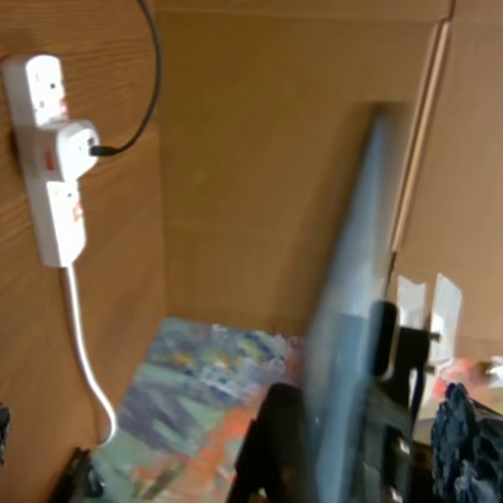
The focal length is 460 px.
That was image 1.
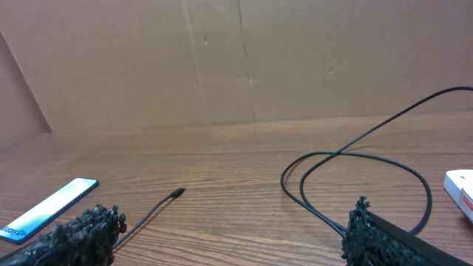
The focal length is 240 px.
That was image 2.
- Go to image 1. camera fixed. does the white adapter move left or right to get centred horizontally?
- right
